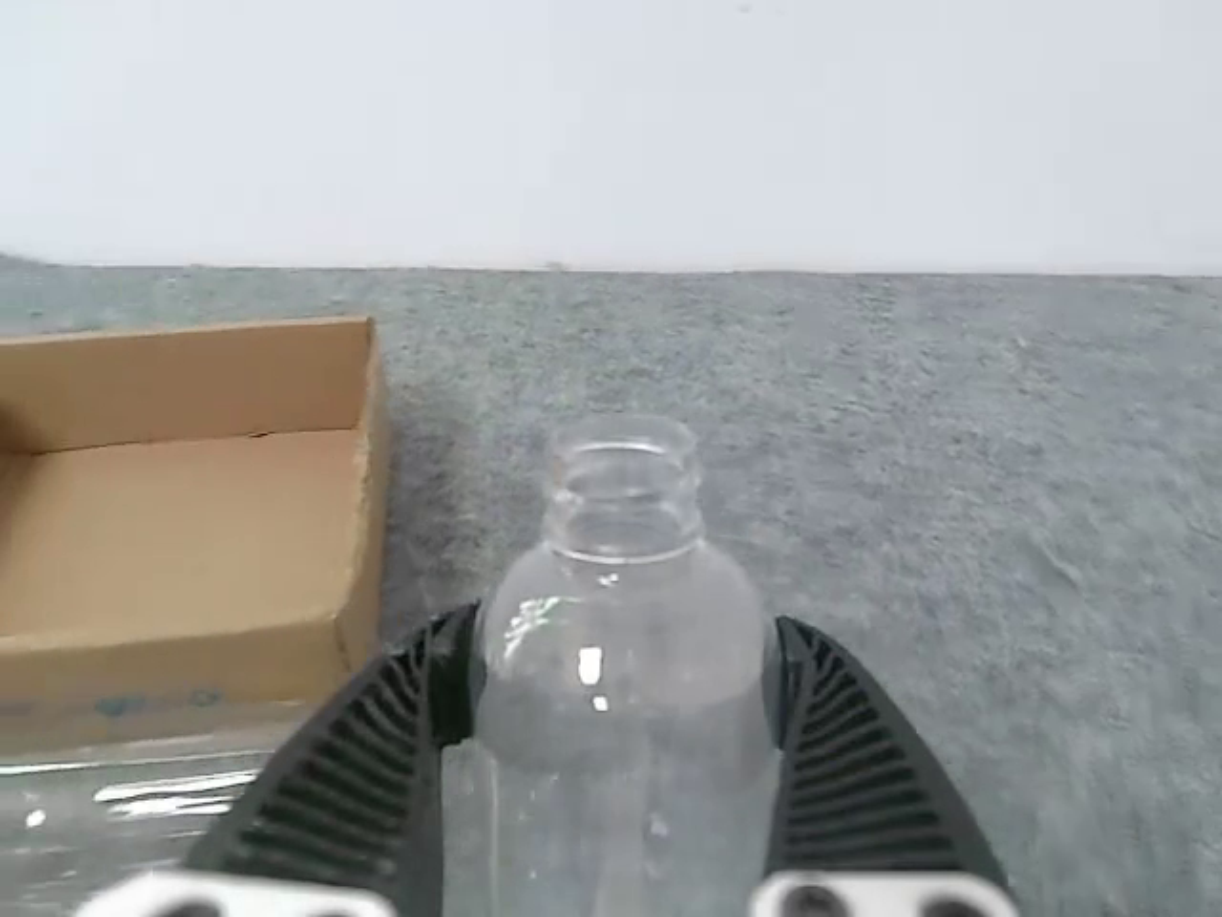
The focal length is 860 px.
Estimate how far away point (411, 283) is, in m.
0.470
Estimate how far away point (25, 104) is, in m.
0.427
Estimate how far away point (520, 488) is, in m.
0.341
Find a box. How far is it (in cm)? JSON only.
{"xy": [193, 476], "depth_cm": 34.0}
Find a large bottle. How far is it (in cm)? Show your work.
Pixel: (625, 682)
Opposite edges: (476, 665), (774, 665)
Span in the image = 774 - 476 = 298 px
Real span ~ 4.0 cm
Depth = focal length * real span / span in the image = 860 * 4.0 / 298 = 11.5 cm
